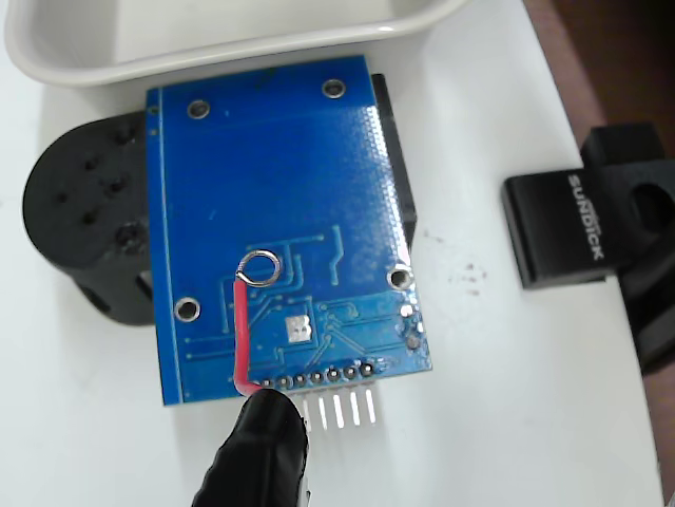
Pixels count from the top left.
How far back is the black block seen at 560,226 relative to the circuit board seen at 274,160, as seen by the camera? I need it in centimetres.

About 5.6 cm.

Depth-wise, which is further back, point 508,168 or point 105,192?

Point 508,168.

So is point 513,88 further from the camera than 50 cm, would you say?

No.

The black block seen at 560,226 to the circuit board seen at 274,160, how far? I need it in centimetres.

About 13.5 cm.

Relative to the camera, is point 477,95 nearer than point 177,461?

No.

